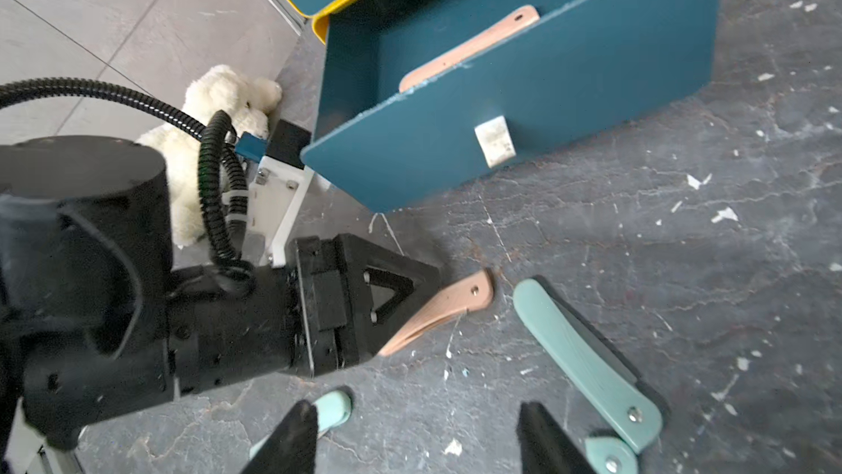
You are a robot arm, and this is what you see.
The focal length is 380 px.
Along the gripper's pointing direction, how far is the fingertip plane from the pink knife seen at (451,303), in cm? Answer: 14.5 centimeters
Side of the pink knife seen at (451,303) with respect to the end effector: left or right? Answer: right
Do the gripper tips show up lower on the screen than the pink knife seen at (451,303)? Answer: yes
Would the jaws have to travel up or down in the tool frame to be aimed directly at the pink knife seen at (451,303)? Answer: down
